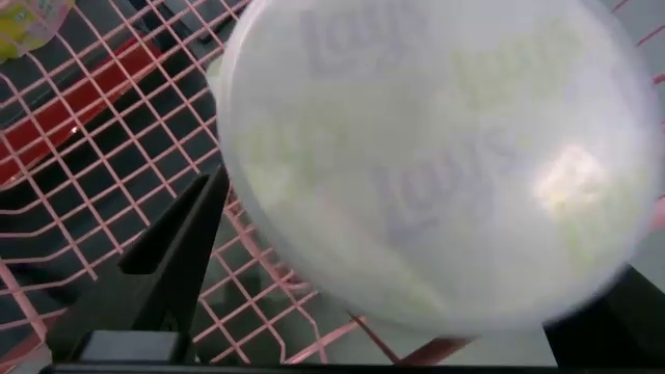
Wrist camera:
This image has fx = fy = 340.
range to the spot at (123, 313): 70 mm
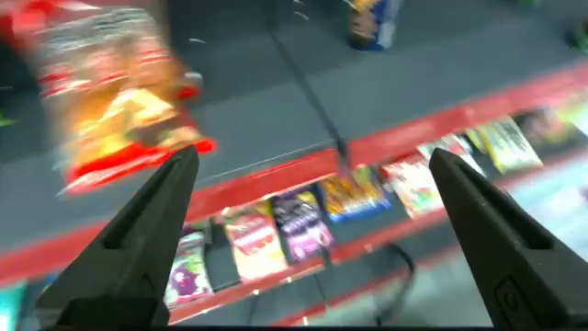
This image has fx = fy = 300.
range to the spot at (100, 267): 73 mm
